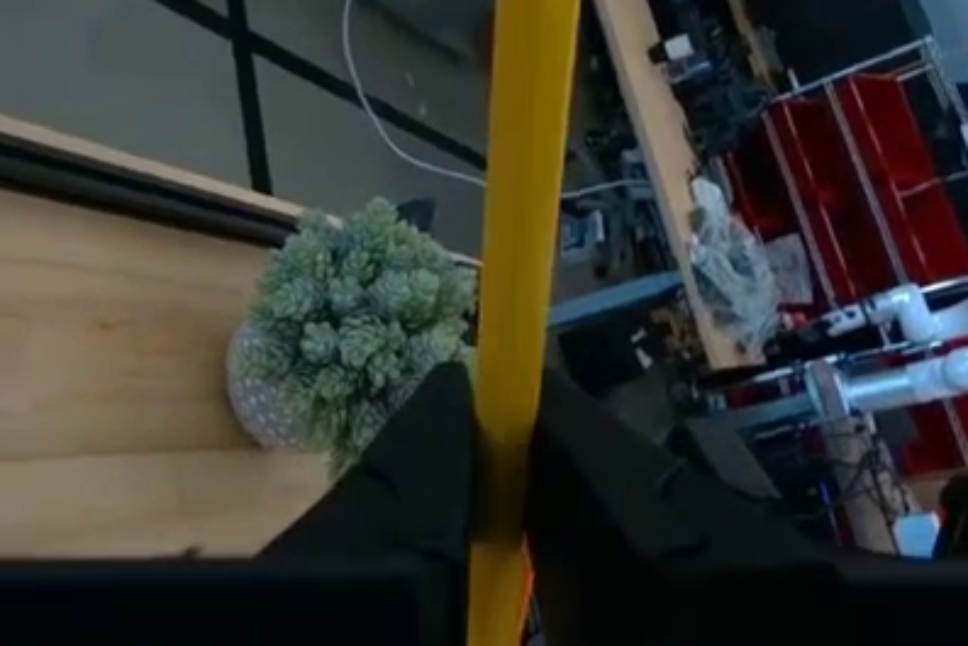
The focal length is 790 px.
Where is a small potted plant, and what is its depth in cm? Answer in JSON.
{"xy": [352, 323], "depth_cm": 39.4}
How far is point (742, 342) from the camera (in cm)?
223.9
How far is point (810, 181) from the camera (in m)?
4.119
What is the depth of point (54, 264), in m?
0.393
